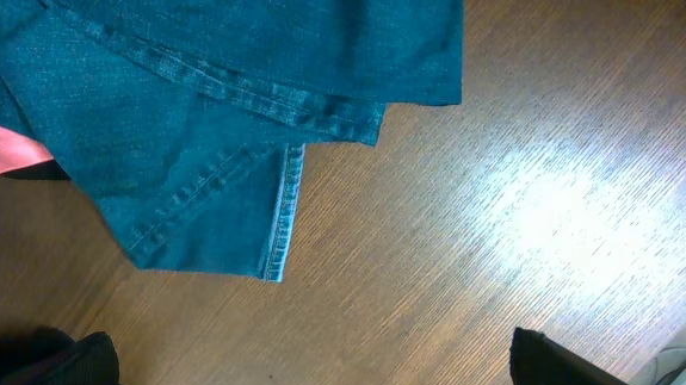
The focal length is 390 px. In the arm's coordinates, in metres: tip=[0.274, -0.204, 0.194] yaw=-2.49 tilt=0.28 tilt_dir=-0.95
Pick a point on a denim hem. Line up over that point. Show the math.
Denim hem: pixel (282, 231)
Where the gripper would land: (299, 220)
Offset right in the image ≈ -0.013 m
Offset up in the image ≈ -0.007 m
Image right, in the arm's axes = (cos(yaw), sin(yaw)) = (cos(-2.49), sin(-2.49)) = (-0.795, -0.606)
Image up, in the arm's axes = (-sin(yaw), cos(yaw)) = (0.606, -0.795)
Move = offset right · image right + offset up · image up = -0.013 · (-0.795, -0.606) + (-0.007) · (0.606, -0.795) = (0.006, 0.013) m
Target = tip + move = (0.274, -0.204) + (0.006, 0.013) = (0.280, -0.191) m
Distance to move = √(0.006² + 0.013²) = 0.014 m
Lined up before the move (within 0.02 m)? 0.014 < 0.02, so yes
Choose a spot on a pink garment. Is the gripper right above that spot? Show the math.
Pink garment: pixel (6, 150)
Where the gripper would land: (299, 220)
Offset right in the image ≈ -0.182 m
Offset up in the image ≈ 0.050 m
Image right, in the arm's axes = (cos(yaw), sin(yaw)) = (cos(-2.49), sin(-2.49)) = (-0.795, -0.606)
Image up, in the arm's axes = (-sin(yaw), cos(yaw)) = (0.606, -0.795)
Move = offset right · image right + offset up · image up = -0.182 · (-0.795, -0.606) + 0.050 · (0.606, -0.795) = (0.175, 0.071) m
Target = tip + move = (0.274, -0.204) + (0.175, 0.071) = (0.449, -0.133) m
Distance to move = √(0.175² + 0.071²) = 0.189 m
Lined up (within 0.02 m)? 0.189 ≥ 0.02, so no
